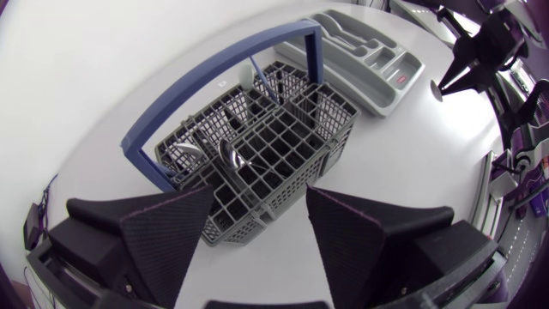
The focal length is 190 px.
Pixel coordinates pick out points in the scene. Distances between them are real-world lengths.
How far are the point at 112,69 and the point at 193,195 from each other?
0.610m

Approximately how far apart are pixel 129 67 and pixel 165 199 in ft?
2.042

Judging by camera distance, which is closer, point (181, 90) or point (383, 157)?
point (181, 90)

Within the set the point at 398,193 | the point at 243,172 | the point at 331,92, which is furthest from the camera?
the point at 398,193

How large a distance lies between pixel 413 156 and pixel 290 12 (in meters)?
0.662

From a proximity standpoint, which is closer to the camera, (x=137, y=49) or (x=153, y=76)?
(x=137, y=49)

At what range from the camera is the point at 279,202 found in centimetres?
21.5

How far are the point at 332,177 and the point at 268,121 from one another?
150mm

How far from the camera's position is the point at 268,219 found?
268 millimetres

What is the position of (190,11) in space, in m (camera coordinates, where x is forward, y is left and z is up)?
(0.499, 0.246, 0.418)

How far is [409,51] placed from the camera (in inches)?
15.17

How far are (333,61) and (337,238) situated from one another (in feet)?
1.461

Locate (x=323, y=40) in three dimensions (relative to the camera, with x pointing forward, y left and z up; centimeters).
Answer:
(40.6, -13.7, 23.6)

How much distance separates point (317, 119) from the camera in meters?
0.218

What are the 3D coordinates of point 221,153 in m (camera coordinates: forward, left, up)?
(0.168, 0.039, -0.012)

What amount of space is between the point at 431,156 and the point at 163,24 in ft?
2.537

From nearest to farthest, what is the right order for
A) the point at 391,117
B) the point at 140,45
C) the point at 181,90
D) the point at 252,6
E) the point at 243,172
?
the point at 181,90 < the point at 243,172 < the point at 391,117 < the point at 140,45 < the point at 252,6

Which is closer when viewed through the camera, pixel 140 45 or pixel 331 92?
pixel 331 92

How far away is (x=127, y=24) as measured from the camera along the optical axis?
381 millimetres

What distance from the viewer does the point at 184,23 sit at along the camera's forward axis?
1.692 feet

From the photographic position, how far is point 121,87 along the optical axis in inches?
19.20

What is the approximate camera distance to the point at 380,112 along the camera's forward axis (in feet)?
0.997

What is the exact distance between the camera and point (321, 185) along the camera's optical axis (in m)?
0.289
